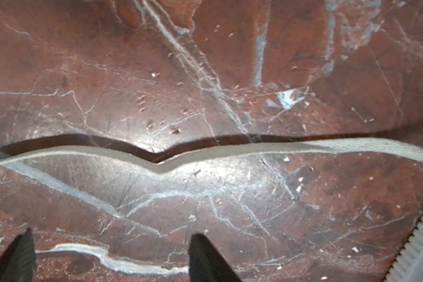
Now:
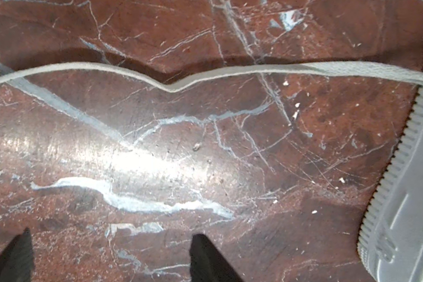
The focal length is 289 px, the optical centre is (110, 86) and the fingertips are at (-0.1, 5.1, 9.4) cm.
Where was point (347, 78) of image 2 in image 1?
[358, 153]
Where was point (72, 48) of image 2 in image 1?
[59, 133]
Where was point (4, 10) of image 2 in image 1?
out of view
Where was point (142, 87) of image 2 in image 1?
[131, 166]
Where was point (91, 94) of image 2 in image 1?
[81, 173]
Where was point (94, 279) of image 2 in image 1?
out of view
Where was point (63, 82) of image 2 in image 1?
[53, 162]
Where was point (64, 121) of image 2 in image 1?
[57, 196]
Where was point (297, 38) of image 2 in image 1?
[298, 116]
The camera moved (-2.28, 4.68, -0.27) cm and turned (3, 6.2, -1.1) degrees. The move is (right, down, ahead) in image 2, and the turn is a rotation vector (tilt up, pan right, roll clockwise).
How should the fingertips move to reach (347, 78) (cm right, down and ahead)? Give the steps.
Match in image 1: (358, 153)
Lens distortion: small
With the camera's turn undone = (358, 153) rotated by (-3, -6.2, 1.1) degrees = (310, 167)
Shift in y = 167 − 78 = 89 px
Pixels from centre = 167 − 86 = 81 px
Depth = (focal length × move down − pixels from centre × move ahead) ÷ shift = (289 × 4.68 − 81 × (-0.27)) ÷ 89 = (1352.52 − (-21.87)) ÷ 89 = 1374.39 ÷ 89 = 15.4 cm
Right of the camera = (x − centre x) × depth ÷ focal length = (347 − 110) × 15.4 ÷ 289 = 12.6 cm
Down from the camera = (y − centre y) × depth ÷ focal length = (78 − 86) × 15.4 ÷ 289 = -0.4 cm
From the fingertips = (right, down, depth) − fingertips = (12.6, -0.4, 15.4) − (-0.1, 5.1, 9.4) = (12.7, -5.5, 6.0) cm
Is that point where the fingertips would close? no
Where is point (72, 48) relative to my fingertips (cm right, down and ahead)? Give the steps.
Match in image 1: (59, 133)
Lens distortion: small
With the camera's turn undone = (59, 133) rotated by (-3, -6.2, 1.1) degrees = (24, 149)
Shift in y = 149 − 48 = 101 px
Pixels from centre = 149 − 86 = 63 px
Depth = (focal length × move down − pixels from centre × move ahead) ÷ shift = (289 × 4.68 − 63 × (-0.27)) ÷ 101 = (1352.52 − (-17.01)) ÷ 101 = 1369.53 ÷ 101 = 13.6 cm
Right of the camera = (x − centre x) × depth ÷ focal length = (72 − 110) × 13.6 ÷ 289 = -1.8 cm
Down from the camera = (y − centre y) × depth ÷ focal length = (48 − 86) × 13.6 ÷ 289 = -1.8 cm
From the fingertips = (right, down, depth) − fingertips = (-1.8, -1.8, 13.6) − (-0.1, 5.1, 9.4) = (-1.7, -6.9, 4.2) cm
Is that point where the fingertips would close? no
